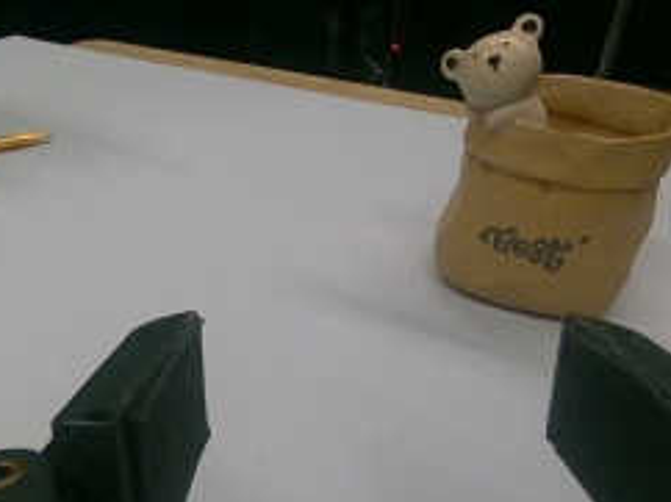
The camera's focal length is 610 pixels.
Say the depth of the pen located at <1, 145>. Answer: 39.0cm
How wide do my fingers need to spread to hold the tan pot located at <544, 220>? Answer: 7.2cm
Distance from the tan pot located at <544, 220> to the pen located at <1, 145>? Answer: 34.8cm
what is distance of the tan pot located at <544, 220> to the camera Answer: 21.8cm
